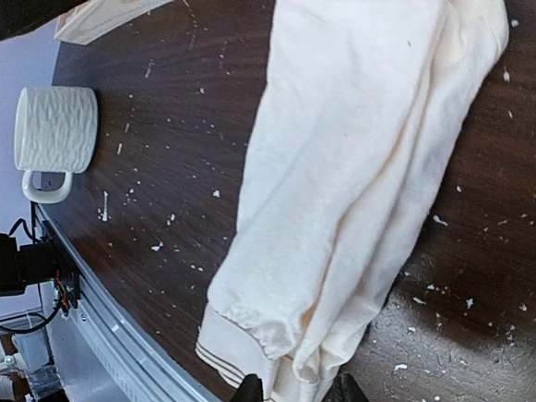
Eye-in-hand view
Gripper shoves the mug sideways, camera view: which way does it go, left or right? left
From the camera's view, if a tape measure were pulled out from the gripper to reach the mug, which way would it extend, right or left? left
